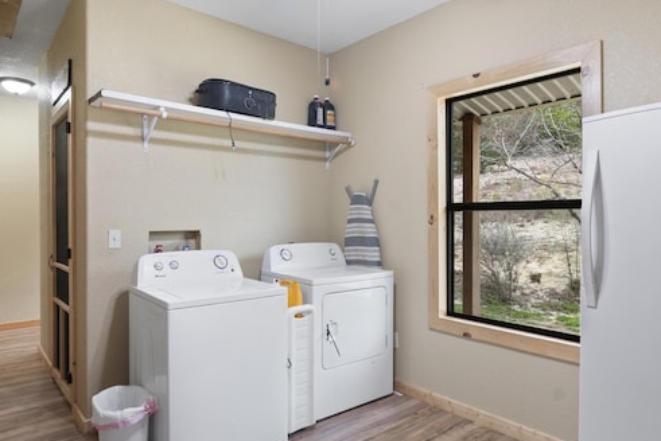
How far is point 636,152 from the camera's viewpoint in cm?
153

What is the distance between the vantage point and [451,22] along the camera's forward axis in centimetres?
278

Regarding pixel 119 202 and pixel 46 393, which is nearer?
pixel 119 202

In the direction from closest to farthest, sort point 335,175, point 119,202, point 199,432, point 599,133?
point 599,133
point 199,432
point 119,202
point 335,175

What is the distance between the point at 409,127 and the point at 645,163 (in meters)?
1.69

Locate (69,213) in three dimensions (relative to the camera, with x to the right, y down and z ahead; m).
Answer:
(-1.71, -0.05, 2.82)

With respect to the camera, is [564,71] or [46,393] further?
[46,393]

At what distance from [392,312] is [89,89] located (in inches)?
95.2

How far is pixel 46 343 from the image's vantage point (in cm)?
379

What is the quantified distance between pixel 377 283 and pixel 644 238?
5.57 ft

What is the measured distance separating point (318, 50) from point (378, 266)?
1.88 metres

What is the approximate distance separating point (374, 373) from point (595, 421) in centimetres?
152

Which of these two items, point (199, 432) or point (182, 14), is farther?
point (182, 14)

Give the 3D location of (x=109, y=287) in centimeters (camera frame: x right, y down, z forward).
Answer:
(-132, 39, 258)

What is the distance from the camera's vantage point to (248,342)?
7.38 feet

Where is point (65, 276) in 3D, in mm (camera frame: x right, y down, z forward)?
(-1914, 401, 3119)

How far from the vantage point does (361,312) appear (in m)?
2.89

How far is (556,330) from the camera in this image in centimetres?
244

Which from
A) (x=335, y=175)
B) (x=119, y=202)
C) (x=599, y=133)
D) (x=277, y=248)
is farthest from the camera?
(x=335, y=175)

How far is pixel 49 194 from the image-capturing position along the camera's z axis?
3.45 m

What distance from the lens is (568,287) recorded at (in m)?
2.84

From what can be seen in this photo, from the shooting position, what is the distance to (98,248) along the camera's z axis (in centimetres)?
253

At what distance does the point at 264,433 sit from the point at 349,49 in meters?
2.84
